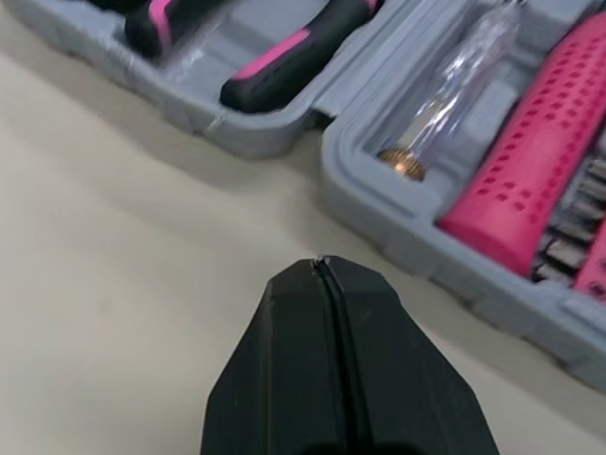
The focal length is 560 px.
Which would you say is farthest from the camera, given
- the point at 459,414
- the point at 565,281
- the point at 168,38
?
the point at 168,38

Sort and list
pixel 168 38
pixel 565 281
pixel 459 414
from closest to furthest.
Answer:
pixel 459 414 < pixel 565 281 < pixel 168 38

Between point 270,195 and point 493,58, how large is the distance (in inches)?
3.06

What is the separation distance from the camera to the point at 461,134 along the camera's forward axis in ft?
0.49

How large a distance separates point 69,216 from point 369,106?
0.268 feet

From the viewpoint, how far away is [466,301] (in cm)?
13.5

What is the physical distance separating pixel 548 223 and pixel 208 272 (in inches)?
3.32

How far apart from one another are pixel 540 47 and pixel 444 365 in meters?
0.14

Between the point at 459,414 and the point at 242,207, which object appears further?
the point at 242,207

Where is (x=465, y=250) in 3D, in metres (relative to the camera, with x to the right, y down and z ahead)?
(0.035, 0.005, 0.122)

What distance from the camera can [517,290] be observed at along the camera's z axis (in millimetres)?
119

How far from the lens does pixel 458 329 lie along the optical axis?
0.13m

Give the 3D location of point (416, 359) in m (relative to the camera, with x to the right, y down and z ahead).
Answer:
(0.013, 0.016, 0.067)

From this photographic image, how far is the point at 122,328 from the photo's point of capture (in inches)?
4.96

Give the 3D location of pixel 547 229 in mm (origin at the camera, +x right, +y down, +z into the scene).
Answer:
(60, 1, 138)

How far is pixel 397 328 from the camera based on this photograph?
0.231 feet

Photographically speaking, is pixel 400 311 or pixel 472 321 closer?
pixel 400 311

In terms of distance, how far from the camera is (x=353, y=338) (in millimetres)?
67

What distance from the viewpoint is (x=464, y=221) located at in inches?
5.04

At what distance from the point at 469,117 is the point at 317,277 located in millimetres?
90

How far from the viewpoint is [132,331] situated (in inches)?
4.95

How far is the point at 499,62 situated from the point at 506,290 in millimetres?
79

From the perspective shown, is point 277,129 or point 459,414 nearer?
point 459,414
